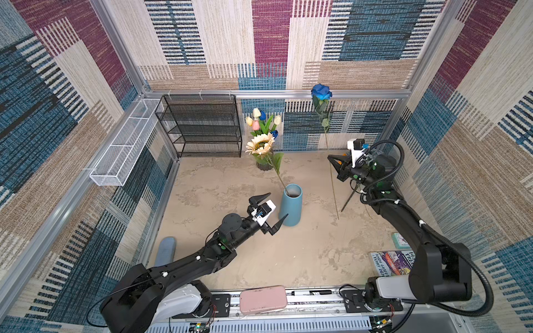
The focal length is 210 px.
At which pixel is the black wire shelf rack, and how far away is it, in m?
(196, 125), 1.130 m
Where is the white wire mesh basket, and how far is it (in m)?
(122, 154), 0.754 m
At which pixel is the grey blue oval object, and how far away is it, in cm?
(166, 251), 84.0 cm
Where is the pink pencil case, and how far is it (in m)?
(274, 298), 0.747 m
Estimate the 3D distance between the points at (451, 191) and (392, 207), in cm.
38.6
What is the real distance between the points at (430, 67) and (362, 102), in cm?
28.4
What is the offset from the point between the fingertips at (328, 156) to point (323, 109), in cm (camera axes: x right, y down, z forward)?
-3.6, -16.0, -6.4
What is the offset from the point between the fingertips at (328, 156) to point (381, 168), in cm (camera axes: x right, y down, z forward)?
11.3, 4.8, -16.5
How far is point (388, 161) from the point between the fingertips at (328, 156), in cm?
21.4
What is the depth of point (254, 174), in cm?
113.7
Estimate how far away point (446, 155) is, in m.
0.797
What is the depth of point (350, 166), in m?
0.706
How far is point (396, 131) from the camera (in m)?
1.113
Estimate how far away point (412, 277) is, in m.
0.476
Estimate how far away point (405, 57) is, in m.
0.885
